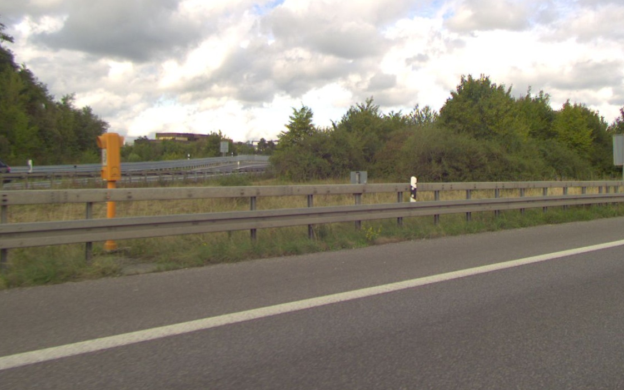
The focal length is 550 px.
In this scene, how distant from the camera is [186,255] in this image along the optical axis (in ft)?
28.9

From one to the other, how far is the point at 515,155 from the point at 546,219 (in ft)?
50.7

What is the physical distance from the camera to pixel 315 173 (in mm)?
36987

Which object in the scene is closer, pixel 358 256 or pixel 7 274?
pixel 7 274

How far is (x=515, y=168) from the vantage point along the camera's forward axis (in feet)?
97.5

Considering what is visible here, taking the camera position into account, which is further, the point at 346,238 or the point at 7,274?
the point at 346,238

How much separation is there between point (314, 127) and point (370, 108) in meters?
14.3

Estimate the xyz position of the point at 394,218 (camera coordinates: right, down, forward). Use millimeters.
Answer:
(1978, 528, 13100)

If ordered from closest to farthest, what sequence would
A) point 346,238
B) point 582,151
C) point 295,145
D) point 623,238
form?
point 346,238
point 623,238
point 295,145
point 582,151

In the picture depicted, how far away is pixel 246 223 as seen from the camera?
9.42 metres

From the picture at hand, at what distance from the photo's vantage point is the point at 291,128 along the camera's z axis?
39386 millimetres

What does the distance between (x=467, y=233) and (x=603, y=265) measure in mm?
4085

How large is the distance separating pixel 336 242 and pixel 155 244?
326 centimetres

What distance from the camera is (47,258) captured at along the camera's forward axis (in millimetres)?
7834

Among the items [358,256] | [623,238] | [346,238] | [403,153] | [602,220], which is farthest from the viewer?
[403,153]

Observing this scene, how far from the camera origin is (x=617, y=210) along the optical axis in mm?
18270

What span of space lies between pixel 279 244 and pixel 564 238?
21.1 feet

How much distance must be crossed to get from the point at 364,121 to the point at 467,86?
1609 centimetres

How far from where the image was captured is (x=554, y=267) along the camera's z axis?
8439mm

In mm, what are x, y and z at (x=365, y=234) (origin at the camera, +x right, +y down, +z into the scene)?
(1083, 756, 11074)

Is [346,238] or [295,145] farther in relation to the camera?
[295,145]

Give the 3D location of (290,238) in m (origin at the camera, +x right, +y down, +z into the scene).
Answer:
(-0.40, 0.80, 10.69)

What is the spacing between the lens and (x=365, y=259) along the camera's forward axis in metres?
9.05
